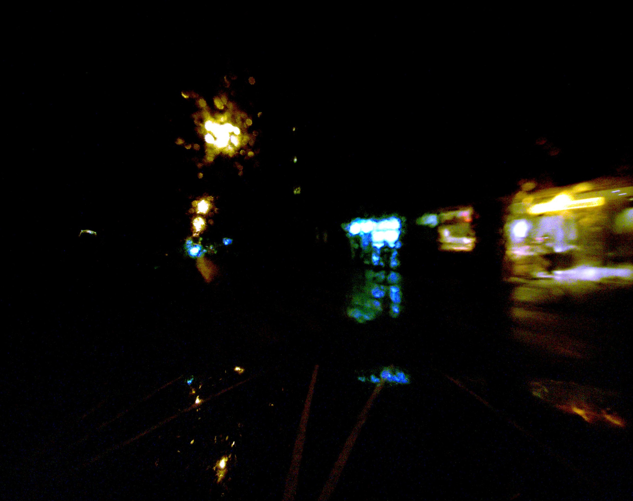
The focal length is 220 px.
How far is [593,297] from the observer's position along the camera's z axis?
629 centimetres

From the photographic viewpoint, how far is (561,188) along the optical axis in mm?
6068

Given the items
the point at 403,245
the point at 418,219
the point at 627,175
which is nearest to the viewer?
the point at 627,175

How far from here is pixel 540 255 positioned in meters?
7.82

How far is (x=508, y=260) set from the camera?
333 inches

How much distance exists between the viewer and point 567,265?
1027 cm

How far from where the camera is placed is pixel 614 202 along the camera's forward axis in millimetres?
11469

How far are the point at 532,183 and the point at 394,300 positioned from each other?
6.26 m

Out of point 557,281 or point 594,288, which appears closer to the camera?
point 594,288

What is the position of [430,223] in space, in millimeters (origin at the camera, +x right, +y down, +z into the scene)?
(6413, -1635, 12595)

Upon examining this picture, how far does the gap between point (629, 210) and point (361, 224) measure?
10.1 meters

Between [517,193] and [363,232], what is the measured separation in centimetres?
755

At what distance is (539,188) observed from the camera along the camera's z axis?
7.35 meters

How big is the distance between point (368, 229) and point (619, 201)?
39.7ft

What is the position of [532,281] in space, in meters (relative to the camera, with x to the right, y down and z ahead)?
(7.74, 1.03, 8.00)

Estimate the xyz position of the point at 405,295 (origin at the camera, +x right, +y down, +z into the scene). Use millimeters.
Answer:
(2907, 1412, 7390)

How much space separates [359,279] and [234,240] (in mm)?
52157

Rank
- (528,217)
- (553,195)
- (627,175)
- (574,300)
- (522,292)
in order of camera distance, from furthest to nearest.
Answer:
1. (528,217)
2. (522,292)
3. (553,195)
4. (574,300)
5. (627,175)

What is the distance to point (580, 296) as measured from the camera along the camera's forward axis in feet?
21.0

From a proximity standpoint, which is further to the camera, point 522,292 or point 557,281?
point 557,281

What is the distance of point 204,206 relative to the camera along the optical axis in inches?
1462

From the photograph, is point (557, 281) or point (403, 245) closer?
point (557, 281)

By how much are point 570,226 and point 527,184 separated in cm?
1194
